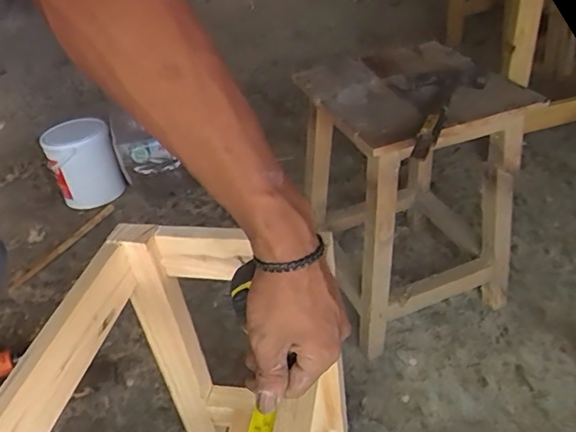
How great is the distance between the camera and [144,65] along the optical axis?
30.2 centimetres

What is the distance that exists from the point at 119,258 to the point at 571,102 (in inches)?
57.65

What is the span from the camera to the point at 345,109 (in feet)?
2.781

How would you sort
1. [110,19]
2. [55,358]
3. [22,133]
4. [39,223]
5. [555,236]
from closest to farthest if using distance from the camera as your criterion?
[110,19]
[55,358]
[555,236]
[39,223]
[22,133]

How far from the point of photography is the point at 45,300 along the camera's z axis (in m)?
1.187

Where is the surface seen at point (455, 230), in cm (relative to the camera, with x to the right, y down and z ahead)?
(34.7, 3.0, 107.0)

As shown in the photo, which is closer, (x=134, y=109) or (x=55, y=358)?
(x=134, y=109)

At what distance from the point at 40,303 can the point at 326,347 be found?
3.283 feet

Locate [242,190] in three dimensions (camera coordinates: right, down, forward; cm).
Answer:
(-3.0, -1.7, 34.3)

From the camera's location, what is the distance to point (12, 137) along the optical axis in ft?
6.427

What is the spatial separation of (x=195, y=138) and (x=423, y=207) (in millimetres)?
900

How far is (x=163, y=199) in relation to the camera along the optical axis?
58.34 inches

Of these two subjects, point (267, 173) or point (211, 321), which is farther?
point (211, 321)

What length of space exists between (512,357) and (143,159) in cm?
99.3

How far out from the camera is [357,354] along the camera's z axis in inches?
38.95

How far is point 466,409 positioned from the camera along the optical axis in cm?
87.9

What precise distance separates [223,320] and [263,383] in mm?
721

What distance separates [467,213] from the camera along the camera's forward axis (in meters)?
1.318

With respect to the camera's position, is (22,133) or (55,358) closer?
(55,358)

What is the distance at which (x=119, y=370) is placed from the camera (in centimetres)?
98.1

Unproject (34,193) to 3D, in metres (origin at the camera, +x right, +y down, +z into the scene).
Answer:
(-0.774, -0.068, 1.575)

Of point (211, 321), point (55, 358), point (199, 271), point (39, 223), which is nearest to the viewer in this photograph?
point (55, 358)

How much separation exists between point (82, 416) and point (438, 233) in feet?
2.791
